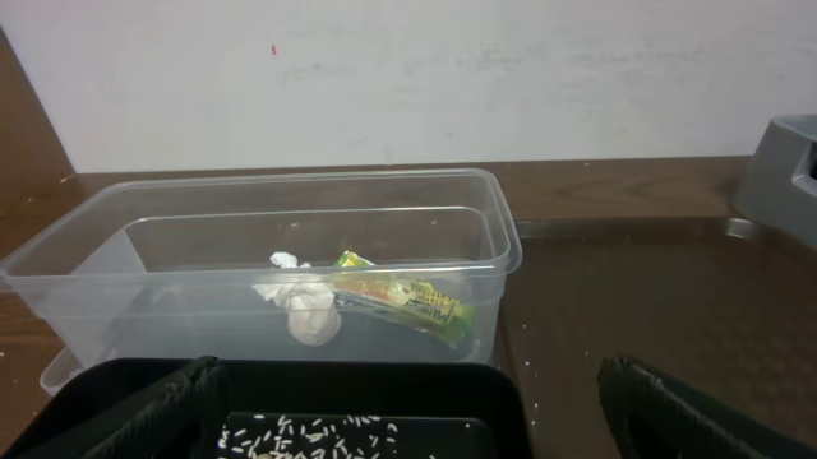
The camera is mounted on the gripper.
**Question:** Should the jaws be shifted right to match up with the white tissue at x=304, y=297? Answer yes or no.
**Answer:** No.

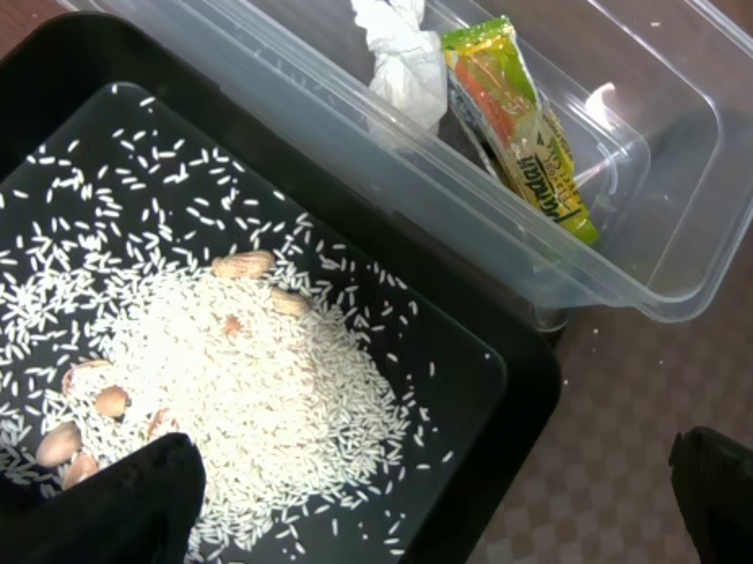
**Question:** Should the jaws be shifted right to match up with the white tissue? Answer yes or no.
**Answer:** No.

